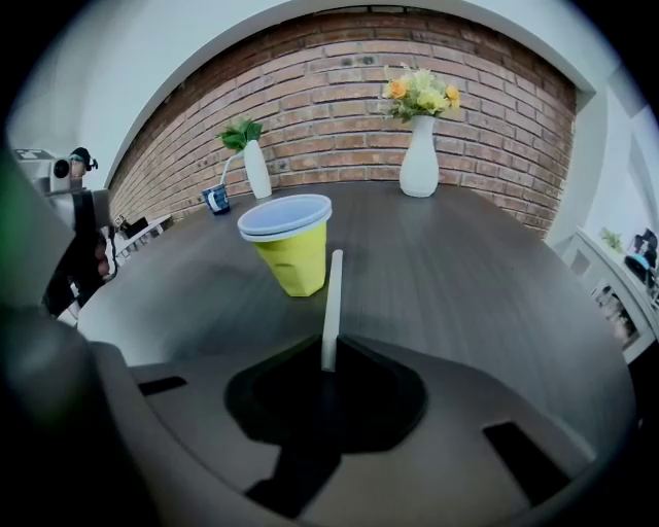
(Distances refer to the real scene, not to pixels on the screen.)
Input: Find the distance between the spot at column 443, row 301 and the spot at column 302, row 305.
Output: Close to 13.7 cm.
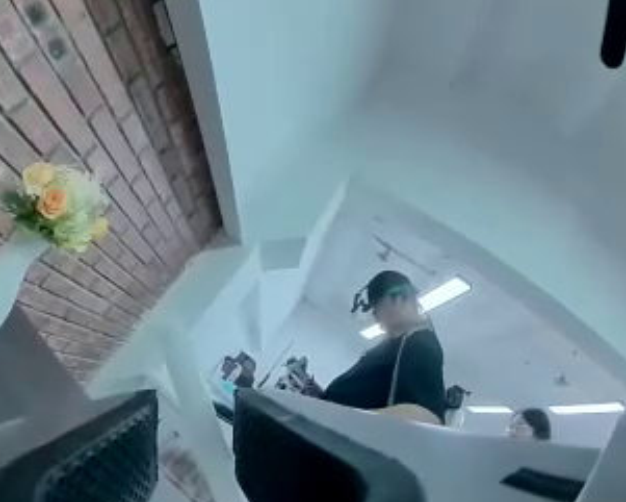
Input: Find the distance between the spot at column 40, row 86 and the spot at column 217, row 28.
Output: Close to 35.9 cm.
